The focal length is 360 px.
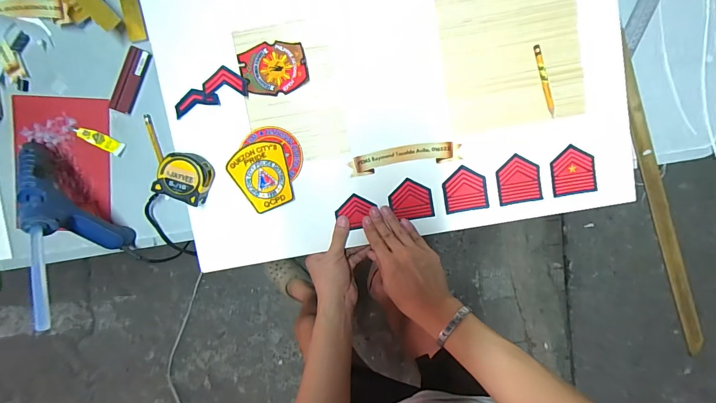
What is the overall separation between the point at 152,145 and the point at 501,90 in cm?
52.0

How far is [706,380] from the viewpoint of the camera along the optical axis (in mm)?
1348

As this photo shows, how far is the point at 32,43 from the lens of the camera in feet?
1.675

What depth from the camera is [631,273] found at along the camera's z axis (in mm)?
1301

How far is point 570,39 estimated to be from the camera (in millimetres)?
510

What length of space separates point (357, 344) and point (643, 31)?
3.974 feet

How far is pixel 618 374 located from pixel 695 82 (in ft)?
4.109

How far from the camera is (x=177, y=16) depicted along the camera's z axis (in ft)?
1.767

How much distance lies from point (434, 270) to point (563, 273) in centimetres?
106.0

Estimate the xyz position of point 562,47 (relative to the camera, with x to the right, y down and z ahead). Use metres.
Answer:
(0.290, -0.218, 0.512)

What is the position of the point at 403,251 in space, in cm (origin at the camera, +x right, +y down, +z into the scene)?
(6.1, 6.8, 48.7)

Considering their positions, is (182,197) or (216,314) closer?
(182,197)

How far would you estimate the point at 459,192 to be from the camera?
0.538 meters

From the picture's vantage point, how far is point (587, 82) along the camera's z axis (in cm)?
52.3

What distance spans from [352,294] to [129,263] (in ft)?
3.442

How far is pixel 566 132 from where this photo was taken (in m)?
0.529

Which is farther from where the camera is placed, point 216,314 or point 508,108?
point 216,314

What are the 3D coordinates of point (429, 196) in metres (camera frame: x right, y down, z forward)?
(0.106, -0.008, 0.538)

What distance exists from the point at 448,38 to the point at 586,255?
1.127 m

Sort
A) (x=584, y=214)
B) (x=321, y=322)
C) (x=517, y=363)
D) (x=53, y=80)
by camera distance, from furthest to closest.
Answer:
(x=584, y=214)
(x=53, y=80)
(x=321, y=322)
(x=517, y=363)

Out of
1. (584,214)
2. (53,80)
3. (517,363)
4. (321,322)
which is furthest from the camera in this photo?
(584,214)

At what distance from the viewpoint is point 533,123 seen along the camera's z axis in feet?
1.737

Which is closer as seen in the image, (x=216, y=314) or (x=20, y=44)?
(x=20, y=44)
